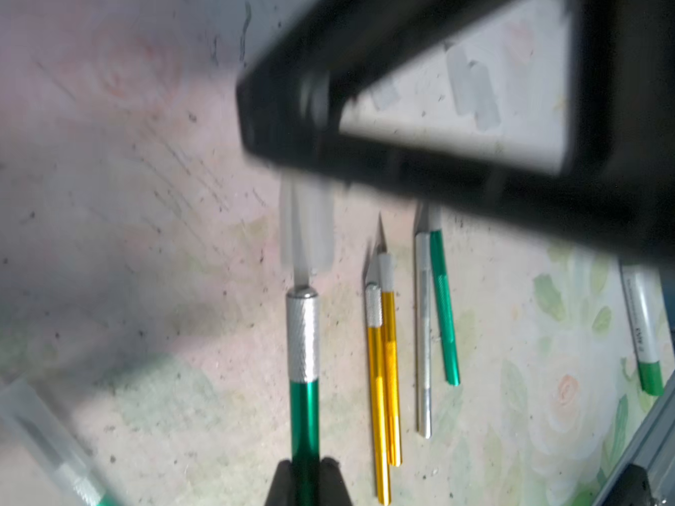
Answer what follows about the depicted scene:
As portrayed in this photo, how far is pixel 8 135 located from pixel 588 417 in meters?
0.426

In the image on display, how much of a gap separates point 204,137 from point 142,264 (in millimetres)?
57

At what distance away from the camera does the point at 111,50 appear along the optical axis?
0.418ft

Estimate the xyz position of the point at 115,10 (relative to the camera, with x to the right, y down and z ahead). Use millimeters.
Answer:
(-87, -88, 129)

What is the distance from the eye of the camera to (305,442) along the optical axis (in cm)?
8.4

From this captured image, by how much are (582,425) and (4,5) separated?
17.22 inches

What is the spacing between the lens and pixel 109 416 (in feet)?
0.394

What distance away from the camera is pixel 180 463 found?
133mm

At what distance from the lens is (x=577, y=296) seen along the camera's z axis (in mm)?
309

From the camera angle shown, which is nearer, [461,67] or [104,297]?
[104,297]

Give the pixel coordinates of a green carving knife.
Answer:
[304,410]

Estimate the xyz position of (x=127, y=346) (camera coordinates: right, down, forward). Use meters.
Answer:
(-0.083, 0.035, 0.125)

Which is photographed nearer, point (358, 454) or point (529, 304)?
point (358, 454)

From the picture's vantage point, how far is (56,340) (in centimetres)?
11.3

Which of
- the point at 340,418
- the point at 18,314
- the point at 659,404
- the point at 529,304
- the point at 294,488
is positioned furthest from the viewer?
the point at 659,404

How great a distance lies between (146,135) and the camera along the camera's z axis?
0.435 feet

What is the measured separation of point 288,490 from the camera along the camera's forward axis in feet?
0.252

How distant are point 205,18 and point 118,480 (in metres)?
0.182
